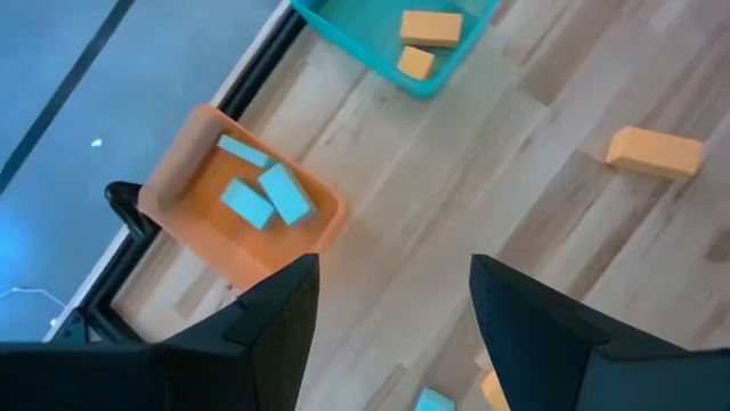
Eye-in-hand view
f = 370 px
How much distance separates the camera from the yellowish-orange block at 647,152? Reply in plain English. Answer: The yellowish-orange block at 647,152 is at a depth of 32.1 centimetres.
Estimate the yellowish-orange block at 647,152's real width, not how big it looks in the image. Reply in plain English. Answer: The breadth of the yellowish-orange block at 647,152 is about 3.7 centimetres.
